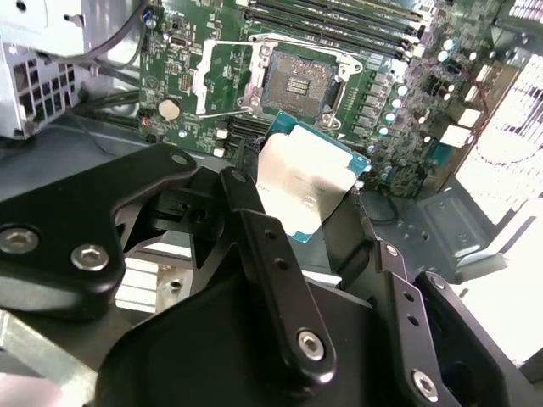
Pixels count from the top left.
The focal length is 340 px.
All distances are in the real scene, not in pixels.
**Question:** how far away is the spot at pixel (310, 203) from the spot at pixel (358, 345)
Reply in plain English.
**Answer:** Around 3.1 in.

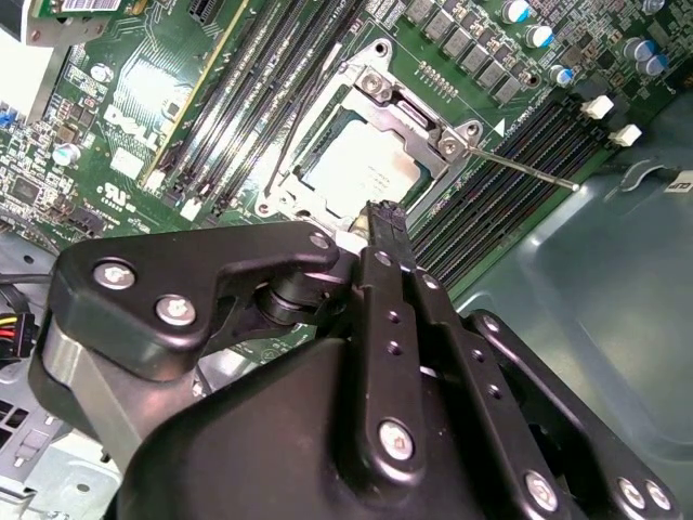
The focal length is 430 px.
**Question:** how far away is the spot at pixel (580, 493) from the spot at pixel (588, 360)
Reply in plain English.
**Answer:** Around 3.6 in.

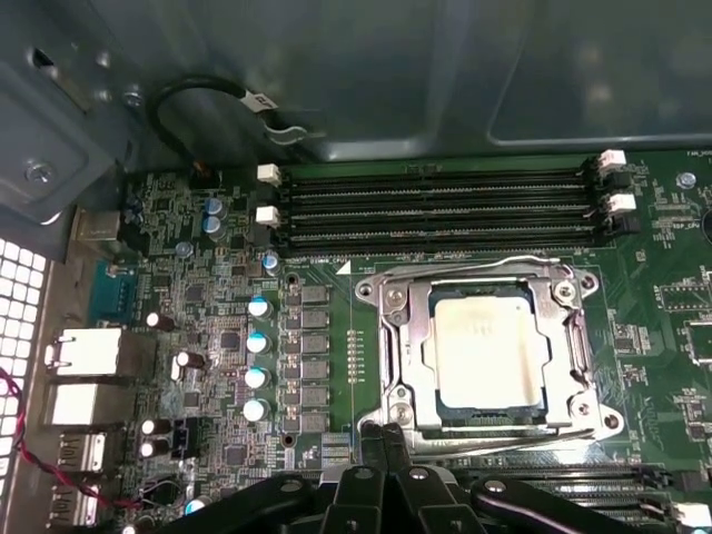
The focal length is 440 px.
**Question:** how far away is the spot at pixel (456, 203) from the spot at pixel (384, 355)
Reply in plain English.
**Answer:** Around 2.9 in.

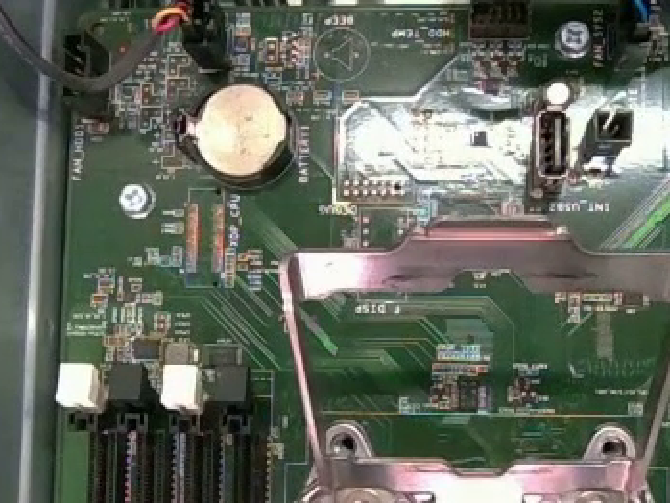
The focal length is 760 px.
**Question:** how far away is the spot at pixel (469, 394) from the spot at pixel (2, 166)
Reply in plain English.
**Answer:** Around 4.1 in.

